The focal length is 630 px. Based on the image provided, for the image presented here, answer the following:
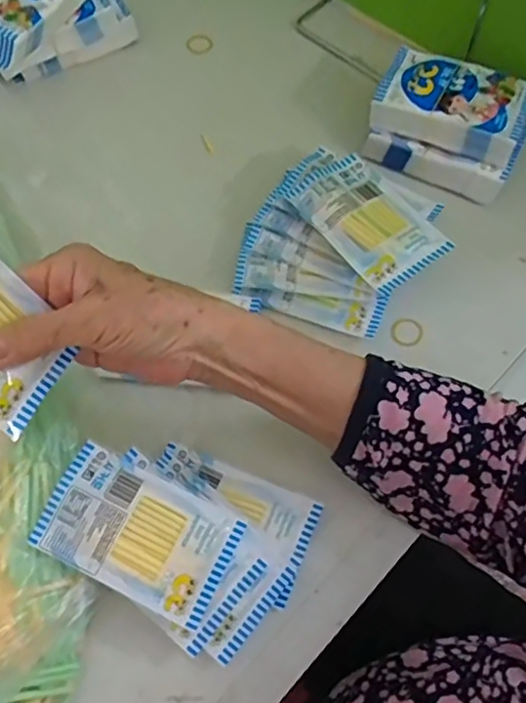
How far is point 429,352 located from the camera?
0.436 meters

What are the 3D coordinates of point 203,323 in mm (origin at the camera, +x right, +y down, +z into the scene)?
(-31, -14, 324)

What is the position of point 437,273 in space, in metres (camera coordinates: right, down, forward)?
(0.122, -0.054, 0.445)

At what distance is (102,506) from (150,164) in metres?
0.283

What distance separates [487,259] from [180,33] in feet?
1.093

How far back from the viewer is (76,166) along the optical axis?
0.480 metres

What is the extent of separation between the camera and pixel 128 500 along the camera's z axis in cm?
34.8

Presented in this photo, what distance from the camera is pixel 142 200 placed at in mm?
492

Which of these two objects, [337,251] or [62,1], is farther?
[62,1]

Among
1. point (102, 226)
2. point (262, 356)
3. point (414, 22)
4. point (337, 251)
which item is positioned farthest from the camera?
point (414, 22)

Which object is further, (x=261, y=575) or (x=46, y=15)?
(x=46, y=15)

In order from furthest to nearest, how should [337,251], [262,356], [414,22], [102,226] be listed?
[414,22], [102,226], [337,251], [262,356]

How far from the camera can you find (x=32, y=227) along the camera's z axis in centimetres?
45.2

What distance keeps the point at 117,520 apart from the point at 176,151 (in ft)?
0.986

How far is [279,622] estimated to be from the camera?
356mm

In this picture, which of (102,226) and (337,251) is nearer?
(337,251)

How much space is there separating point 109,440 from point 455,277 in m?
0.263

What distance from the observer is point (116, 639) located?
352 mm

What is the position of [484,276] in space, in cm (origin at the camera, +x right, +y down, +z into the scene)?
(15.9, -5.3, 45.6)

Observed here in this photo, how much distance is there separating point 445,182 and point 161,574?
0.343 m

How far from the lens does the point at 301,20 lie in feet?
1.838

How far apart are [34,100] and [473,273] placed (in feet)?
1.208

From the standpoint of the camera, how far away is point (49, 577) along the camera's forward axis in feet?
1.118
